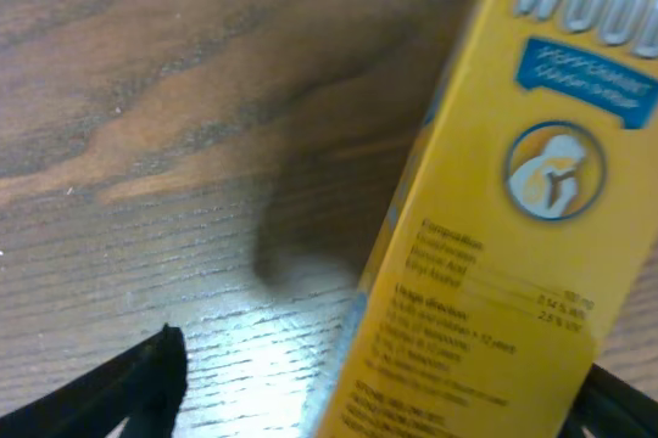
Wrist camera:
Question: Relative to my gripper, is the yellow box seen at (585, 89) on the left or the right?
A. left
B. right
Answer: B.

